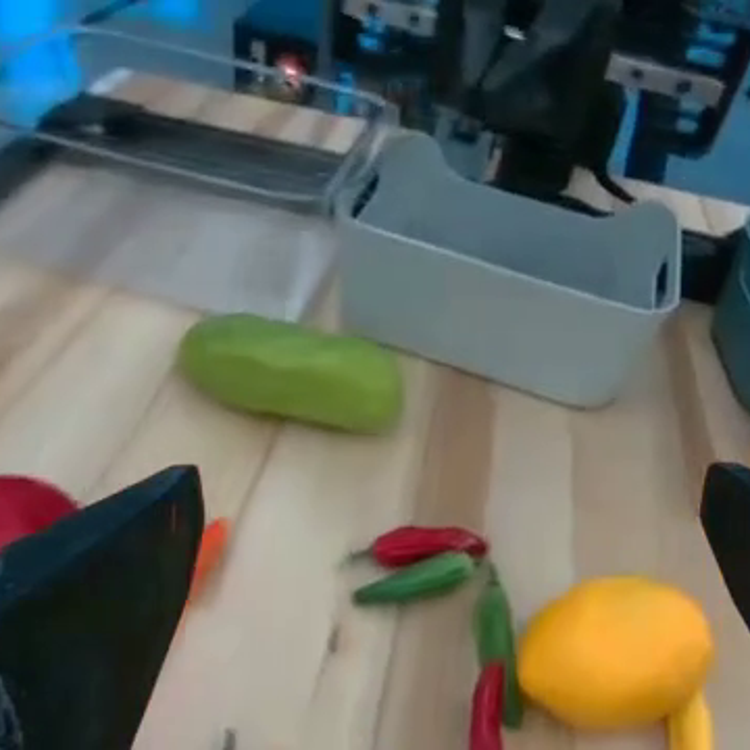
**Is the lemon at (617,648) located left of the jaws in this frame? Write 1 for yes and 0 for no.**
0

**With the lemon at (617,648) as the goal, is the required motion of the green cucumber at (290,373) to the left or to the right in the image?**
right

**For the green cucumber at (290,373) to reach the lemon at (617,648), which vertical direction in the image does it need to move?**
down

